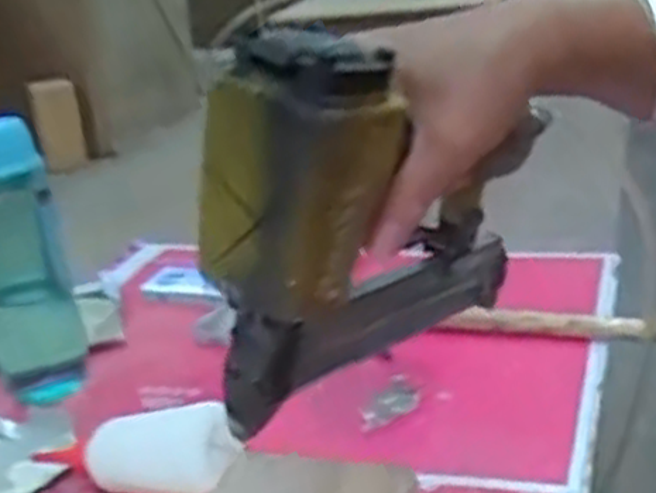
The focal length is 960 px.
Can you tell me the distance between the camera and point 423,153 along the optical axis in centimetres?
39.3

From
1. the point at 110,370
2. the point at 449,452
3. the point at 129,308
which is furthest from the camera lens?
the point at 129,308

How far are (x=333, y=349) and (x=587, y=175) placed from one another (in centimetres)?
71.9

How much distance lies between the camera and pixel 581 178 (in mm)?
1071

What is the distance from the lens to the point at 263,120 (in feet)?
1.126

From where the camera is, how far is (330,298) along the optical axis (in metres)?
0.378

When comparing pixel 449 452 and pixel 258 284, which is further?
pixel 449 452

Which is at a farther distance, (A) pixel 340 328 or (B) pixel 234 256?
(A) pixel 340 328

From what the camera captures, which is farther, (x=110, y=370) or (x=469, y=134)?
(x=110, y=370)

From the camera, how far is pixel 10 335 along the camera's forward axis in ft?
2.869

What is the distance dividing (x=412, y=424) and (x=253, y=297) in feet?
1.311

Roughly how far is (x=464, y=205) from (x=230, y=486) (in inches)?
6.96

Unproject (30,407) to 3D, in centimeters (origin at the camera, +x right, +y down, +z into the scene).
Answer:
(-25.1, 13.6, 83.1)

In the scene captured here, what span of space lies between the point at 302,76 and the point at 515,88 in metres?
0.114

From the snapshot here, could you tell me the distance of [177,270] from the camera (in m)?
1.057

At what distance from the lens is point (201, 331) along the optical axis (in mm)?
930

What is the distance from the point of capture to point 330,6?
1618mm

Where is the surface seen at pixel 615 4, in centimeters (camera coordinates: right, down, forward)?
(12.8, -10.7, 42.1)

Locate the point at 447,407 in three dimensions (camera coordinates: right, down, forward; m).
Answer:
(0.094, 0.125, 0.751)

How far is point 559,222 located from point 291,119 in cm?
76.6

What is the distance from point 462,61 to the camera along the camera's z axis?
39.9 cm

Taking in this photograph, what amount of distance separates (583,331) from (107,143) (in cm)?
100.5

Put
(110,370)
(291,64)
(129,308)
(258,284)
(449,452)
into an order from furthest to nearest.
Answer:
(129,308)
(110,370)
(449,452)
(258,284)
(291,64)
